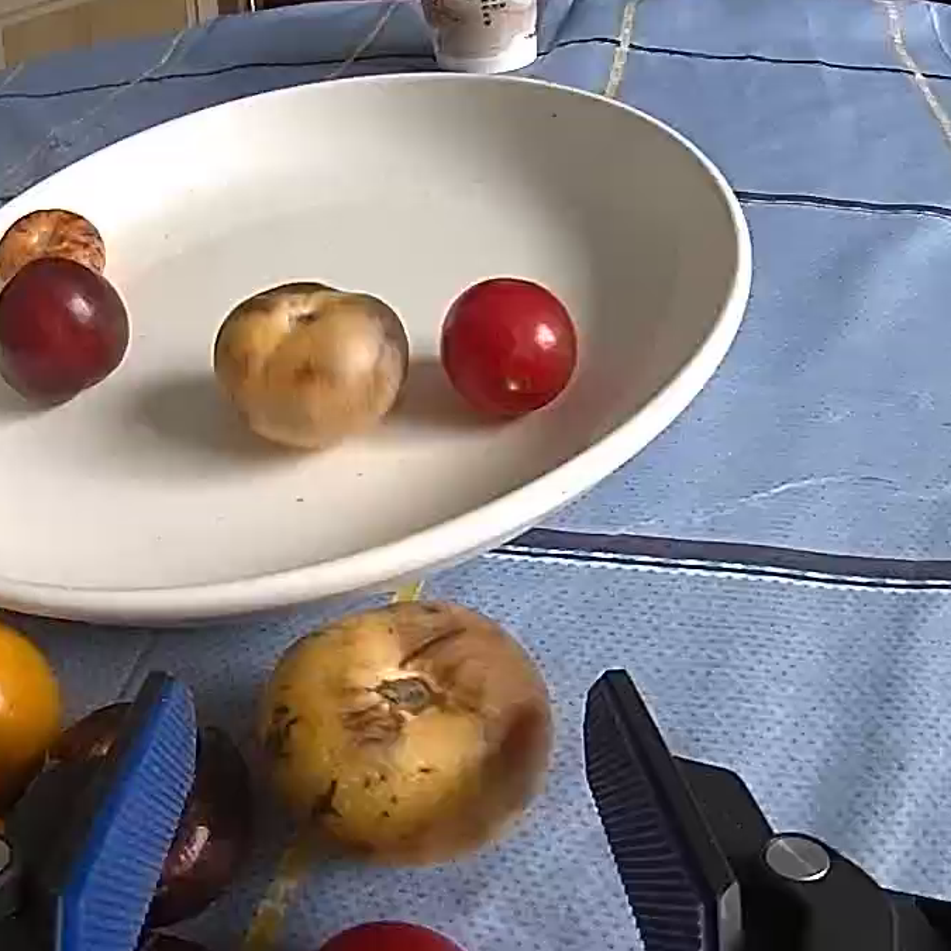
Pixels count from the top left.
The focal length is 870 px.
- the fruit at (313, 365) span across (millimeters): 41
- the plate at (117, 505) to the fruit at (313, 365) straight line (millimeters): 62
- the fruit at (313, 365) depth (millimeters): 186
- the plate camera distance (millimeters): 206
